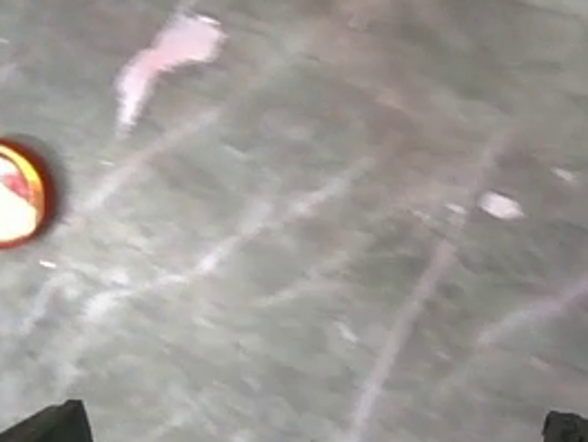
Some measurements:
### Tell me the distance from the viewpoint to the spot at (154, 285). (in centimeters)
23.5 cm.

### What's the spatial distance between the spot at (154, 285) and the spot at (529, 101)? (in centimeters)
Looks like 9.8 cm.

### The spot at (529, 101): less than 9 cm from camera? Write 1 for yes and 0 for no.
0

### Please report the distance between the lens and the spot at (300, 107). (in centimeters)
Around 22.3 cm.

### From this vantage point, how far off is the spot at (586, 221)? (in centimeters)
Looks like 21.4 cm.

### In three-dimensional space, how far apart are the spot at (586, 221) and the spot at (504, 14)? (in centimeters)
Looks like 4.9 cm.

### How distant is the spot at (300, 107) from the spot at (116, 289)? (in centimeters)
Around 6.3 cm, point to point.

